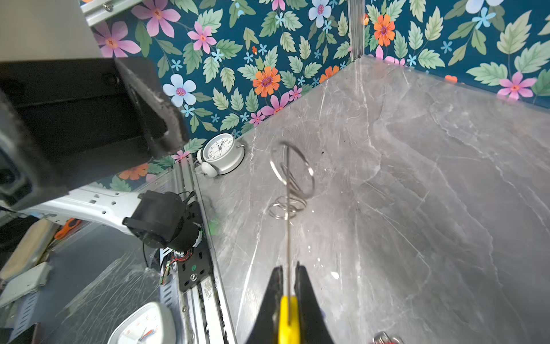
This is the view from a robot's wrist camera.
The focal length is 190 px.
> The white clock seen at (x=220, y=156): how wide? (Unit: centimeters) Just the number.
12.2
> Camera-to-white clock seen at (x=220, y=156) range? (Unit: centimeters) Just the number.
53.4
